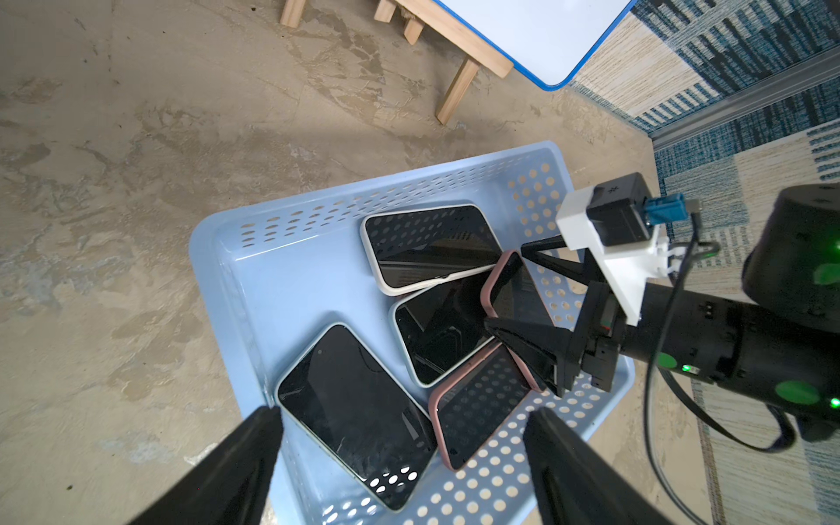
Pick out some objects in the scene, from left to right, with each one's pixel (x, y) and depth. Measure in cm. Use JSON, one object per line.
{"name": "light blue plastic basket", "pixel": [271, 276], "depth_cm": 23.0}
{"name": "wooden stool", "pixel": [459, 33], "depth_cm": 25.5}
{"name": "white board with blue edge", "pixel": [547, 41], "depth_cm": 27.4}

